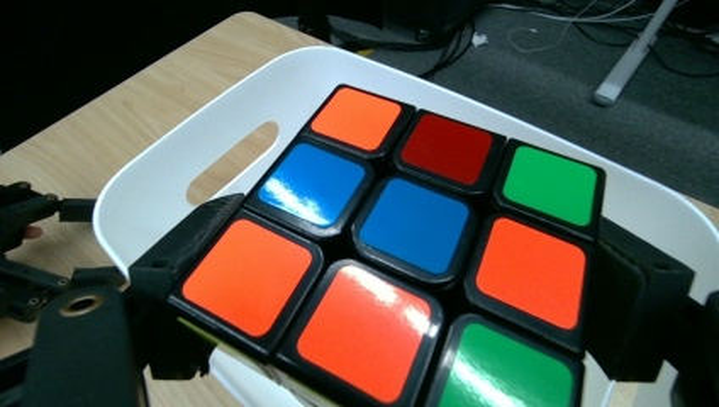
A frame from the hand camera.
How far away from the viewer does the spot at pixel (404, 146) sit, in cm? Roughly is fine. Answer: 8
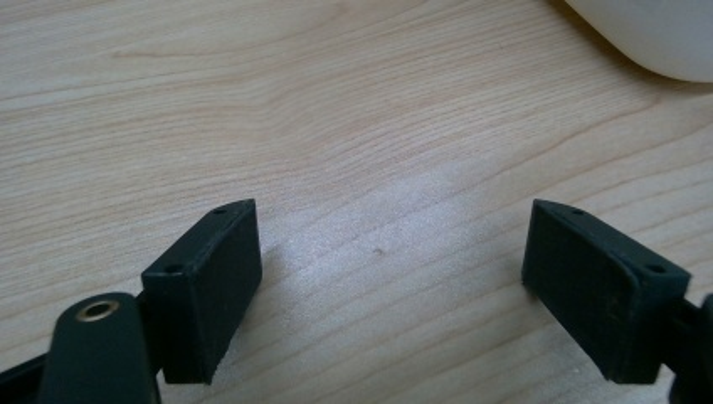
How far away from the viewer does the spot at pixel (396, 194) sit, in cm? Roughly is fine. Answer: 12
